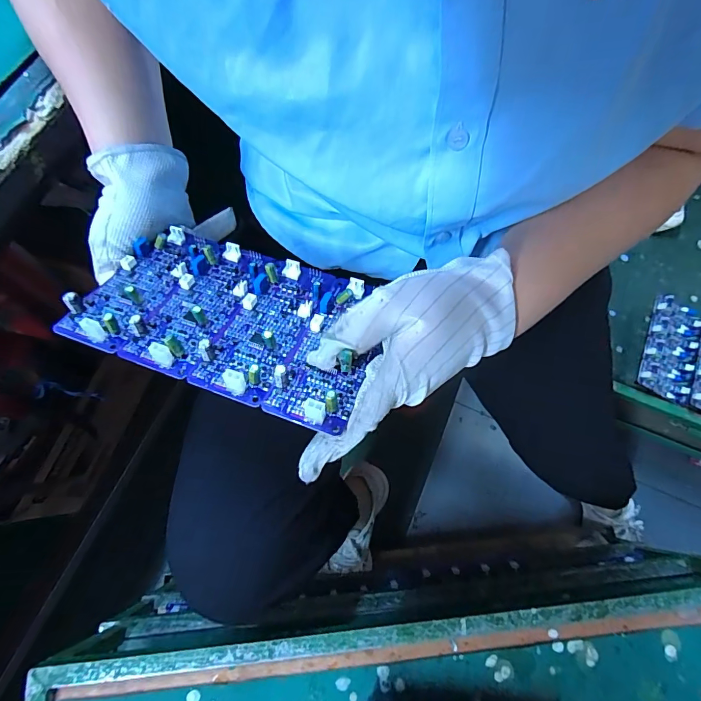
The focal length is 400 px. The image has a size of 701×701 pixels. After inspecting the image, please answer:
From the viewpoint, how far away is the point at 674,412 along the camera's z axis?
778 mm

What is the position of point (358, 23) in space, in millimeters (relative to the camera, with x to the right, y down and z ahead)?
(4, -153, 187)

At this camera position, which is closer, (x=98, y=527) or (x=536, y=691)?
(x=536, y=691)

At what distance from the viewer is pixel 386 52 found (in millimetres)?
194

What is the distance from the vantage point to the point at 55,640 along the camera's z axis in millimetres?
716

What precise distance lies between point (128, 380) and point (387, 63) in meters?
0.848

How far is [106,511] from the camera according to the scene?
73.2 cm

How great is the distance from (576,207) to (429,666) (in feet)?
1.565

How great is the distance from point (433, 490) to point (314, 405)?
83.7 cm

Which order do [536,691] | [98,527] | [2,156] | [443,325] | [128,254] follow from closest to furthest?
[443,325]
[128,254]
[2,156]
[536,691]
[98,527]

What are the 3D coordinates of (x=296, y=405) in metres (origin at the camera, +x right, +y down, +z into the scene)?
(-0.030, 0.030, 0.220)

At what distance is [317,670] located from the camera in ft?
1.426

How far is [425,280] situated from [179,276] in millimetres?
169

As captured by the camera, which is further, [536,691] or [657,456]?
[657,456]

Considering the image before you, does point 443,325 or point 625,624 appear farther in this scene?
point 625,624

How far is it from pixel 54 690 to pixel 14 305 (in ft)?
1.686

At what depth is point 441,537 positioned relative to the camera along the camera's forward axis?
0.926 m

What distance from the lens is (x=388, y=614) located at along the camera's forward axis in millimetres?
550

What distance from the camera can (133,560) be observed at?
2.785 ft

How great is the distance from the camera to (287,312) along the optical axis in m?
0.262

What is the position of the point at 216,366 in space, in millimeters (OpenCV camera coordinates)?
(-78, 9, 234)

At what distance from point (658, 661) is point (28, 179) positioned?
2.685 feet

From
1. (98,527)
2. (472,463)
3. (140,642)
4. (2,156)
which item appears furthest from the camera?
(472,463)
